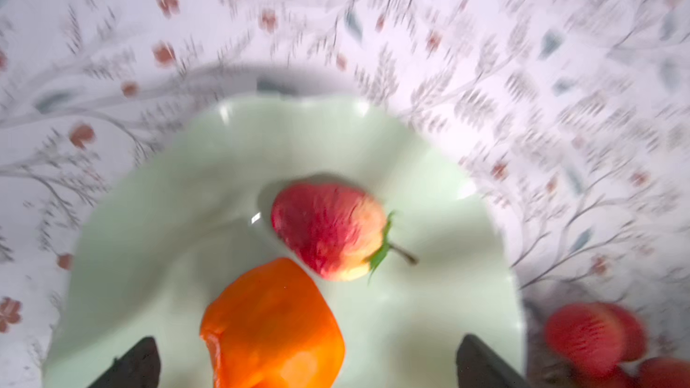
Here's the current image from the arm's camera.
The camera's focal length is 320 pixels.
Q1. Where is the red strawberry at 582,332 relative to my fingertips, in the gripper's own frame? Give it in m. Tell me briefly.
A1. Shift 0.175 meters right, 0.084 meters down and 0.071 meters forward.

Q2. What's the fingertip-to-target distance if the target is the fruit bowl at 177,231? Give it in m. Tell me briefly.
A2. Around 0.107 meters, I'd say.

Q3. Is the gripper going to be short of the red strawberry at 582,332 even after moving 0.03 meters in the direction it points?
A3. yes

